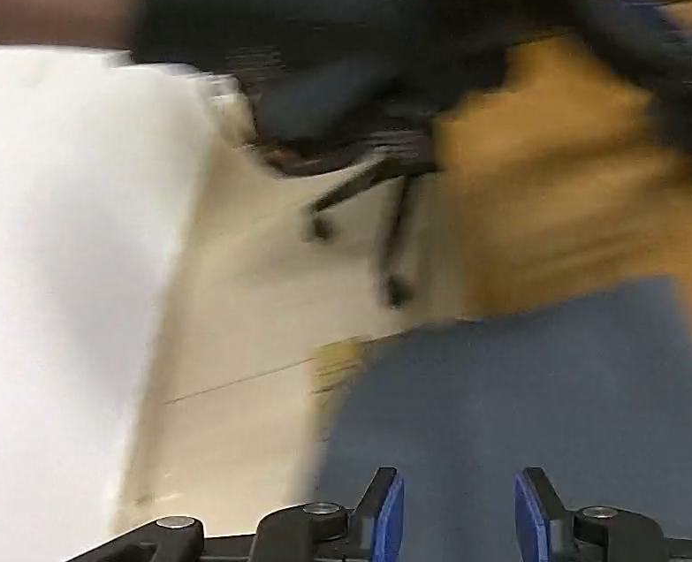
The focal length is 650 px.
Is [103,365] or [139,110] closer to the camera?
[103,365]

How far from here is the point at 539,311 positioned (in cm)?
29.3

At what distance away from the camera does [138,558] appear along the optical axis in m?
0.079

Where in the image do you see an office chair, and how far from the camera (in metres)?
(364, 185), 1.562 metres

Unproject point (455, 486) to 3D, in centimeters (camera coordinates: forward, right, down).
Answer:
(25.7, 4.4, 8.4)

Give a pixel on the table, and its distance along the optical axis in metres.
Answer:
(558, 202), 0.333 metres

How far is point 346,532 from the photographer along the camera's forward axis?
92 millimetres

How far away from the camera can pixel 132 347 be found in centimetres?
140.9

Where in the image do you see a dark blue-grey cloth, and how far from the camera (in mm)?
(514,397), 270 mm

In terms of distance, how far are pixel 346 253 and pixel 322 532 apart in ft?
4.655

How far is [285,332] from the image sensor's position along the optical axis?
55.96 inches

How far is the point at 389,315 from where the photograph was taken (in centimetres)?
133.1

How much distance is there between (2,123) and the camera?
3.931 feet

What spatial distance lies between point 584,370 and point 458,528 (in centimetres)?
8.6

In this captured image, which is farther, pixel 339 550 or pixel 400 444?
pixel 400 444

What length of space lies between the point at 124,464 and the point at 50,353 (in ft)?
0.892

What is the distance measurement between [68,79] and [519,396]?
4.927ft

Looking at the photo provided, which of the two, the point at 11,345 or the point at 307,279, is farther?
the point at 307,279

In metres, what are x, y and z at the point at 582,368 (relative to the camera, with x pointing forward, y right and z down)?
(0.262, 0.099, 0.037)

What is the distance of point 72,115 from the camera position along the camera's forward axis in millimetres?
1427
